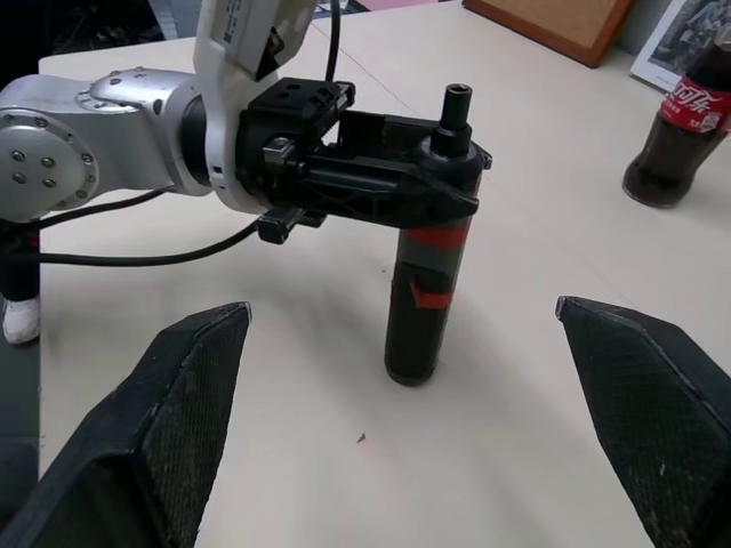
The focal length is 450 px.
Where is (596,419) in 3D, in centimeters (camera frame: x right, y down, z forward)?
(4.6, 2.8, 8.8)

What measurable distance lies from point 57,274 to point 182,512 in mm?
352

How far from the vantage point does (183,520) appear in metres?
0.066

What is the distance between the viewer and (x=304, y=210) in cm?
21.8

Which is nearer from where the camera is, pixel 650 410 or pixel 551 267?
pixel 650 410

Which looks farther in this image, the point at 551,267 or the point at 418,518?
the point at 551,267

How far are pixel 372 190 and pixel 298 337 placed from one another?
161 mm

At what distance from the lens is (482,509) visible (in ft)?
0.821

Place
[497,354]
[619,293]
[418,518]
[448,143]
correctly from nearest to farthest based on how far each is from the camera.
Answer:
[448,143], [418,518], [497,354], [619,293]

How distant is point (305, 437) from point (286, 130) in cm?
17.8

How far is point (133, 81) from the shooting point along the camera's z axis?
22.2cm

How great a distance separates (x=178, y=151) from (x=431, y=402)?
211mm

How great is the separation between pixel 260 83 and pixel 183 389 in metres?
0.184

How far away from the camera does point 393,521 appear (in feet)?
0.800

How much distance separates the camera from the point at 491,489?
258 mm

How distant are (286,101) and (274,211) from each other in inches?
2.05

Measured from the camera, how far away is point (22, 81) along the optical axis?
8.90 inches

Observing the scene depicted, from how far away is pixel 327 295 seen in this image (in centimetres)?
34.8

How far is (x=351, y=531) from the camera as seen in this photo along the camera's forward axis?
23.9cm

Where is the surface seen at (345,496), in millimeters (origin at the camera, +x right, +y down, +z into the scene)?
(-9, 124, 251)

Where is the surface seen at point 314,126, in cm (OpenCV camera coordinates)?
(-2.2, -6.8, 20.5)

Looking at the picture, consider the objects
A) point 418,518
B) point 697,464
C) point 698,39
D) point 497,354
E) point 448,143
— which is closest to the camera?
point 697,464

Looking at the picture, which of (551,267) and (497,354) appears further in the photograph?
(551,267)
